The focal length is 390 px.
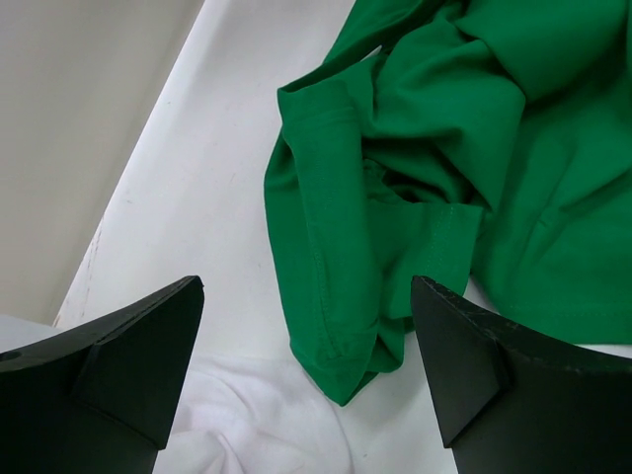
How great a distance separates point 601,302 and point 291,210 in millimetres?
174

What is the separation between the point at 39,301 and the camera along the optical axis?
62.6 cm

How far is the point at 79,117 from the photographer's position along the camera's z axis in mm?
565

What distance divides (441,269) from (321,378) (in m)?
0.095

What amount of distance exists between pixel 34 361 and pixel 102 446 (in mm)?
30

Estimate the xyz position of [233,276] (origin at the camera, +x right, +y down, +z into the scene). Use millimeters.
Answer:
(-82, 32, 369)

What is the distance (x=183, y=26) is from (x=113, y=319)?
0.645 m

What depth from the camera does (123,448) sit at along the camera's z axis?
9.5 centimetres

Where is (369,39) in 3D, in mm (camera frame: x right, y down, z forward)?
(34, -134, 253)

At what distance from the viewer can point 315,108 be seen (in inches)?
8.14

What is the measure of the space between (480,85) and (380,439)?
0.710ft

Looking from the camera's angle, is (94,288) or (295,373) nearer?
(295,373)

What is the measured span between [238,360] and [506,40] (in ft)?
0.973

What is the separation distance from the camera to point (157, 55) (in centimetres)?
60.3

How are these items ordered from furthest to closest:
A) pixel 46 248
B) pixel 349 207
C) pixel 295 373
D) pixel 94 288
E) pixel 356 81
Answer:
pixel 46 248 > pixel 94 288 > pixel 295 373 > pixel 356 81 > pixel 349 207

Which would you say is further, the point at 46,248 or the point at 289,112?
the point at 46,248

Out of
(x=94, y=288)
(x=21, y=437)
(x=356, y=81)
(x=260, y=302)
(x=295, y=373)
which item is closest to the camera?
(x=21, y=437)

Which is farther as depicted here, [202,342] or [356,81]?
[202,342]

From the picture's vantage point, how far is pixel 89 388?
8.1 centimetres

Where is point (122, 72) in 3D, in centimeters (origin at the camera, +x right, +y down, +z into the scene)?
(-29.7, -25.7, 58.0)

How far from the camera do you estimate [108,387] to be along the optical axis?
0.285ft

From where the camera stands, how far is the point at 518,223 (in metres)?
0.210

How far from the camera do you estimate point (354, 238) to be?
0.199 meters
